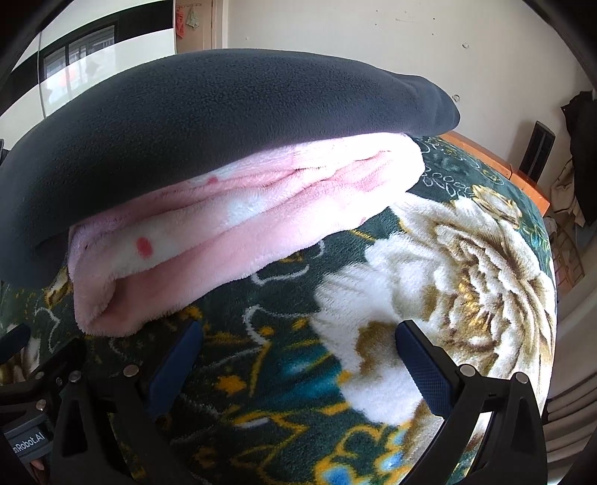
(1) How far away does the spot at <298, 440> sit from the point where this was shot? Answer in centimetres. Reply in plain English.
Solution: Looking through the camera, the spot at <298, 440> is about 10.6cm away.
(2) Taking the spot at <309, 413> as the reference, how far behind it is the spot at <451, 263> in depth? Answer in centimetres. Reply in plain English.
Solution: From the viewpoint, the spot at <451, 263> is farther than the spot at <309, 413> by approximately 8.0cm.
(3) Which is farther away in this picture, the spot at <170, 431> or the spot at <433, 178>? Reply in plain English.
Solution: Given the spot at <170, 431> and the spot at <433, 178>, the farther one from the lens is the spot at <433, 178>.
(4) Let me know the depth of the spot at <358, 421>. Answer in centimetres. Reply in plain English.
Solution: The spot at <358, 421> is at a depth of 11.5cm.
(5) Camera distance of the spot at <446, 188>? Answer in centimetres. Reply in plain English.
Solution: The scene depth at the spot at <446, 188> is 28.8cm.
(6) Calculate the distance from the spot at <170, 431> to the spot at <451, 263>. Answer in centimetres. Reply in plain English.
Solution: The spot at <451, 263> lies at a distance from the spot at <170, 431> of about 28.2cm.
